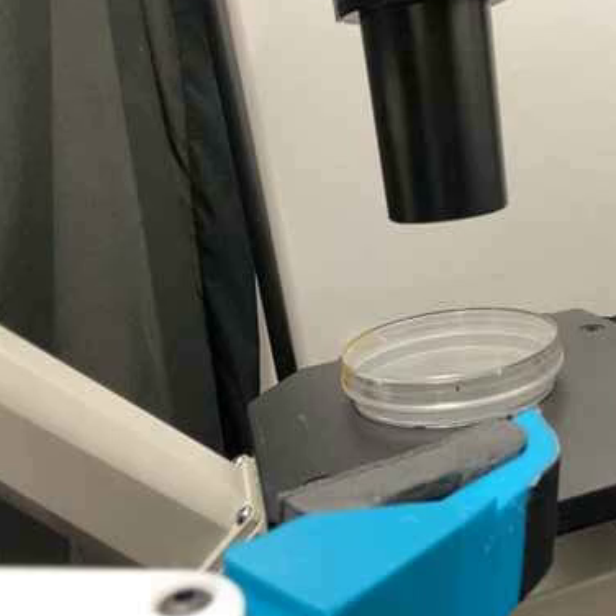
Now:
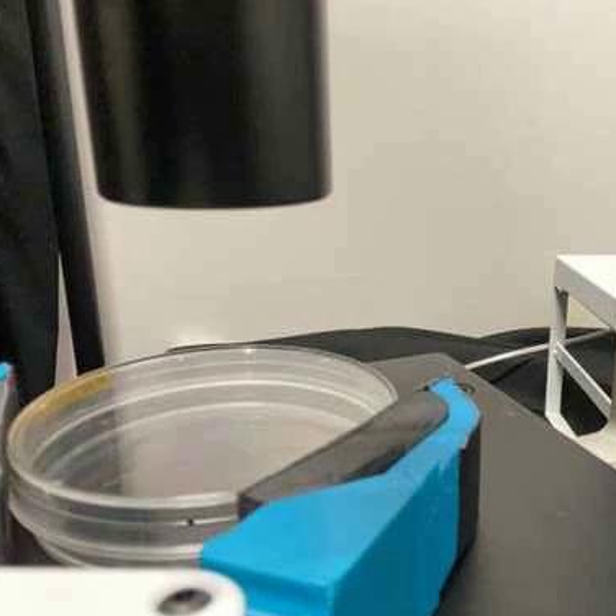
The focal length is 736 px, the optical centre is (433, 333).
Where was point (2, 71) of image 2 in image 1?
[205, 137]
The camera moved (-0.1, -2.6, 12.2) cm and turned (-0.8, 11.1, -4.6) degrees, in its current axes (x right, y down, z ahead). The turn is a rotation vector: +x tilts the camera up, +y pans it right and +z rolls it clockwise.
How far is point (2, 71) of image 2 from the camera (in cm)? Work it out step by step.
In image 1: (205, 137)
Lens distortion: small
Without the rotation = (205, 137) rotated by (0.8, -11.1, 4.6) degrees = (54, 84)
Disparity in x = 54 − 2 = 52 px
Pixels from centre = 54 − 433 = -379 px
Depth = (focal length × move right − pixels from centre × move ahead) ÷ disparity = (736 × (-0.1) − (-379) × 12.2) ÷ 52 = (-73.6 − (-4623.8)) ÷ 52 = 4550.2 ÷ 52 = 87.5 cm
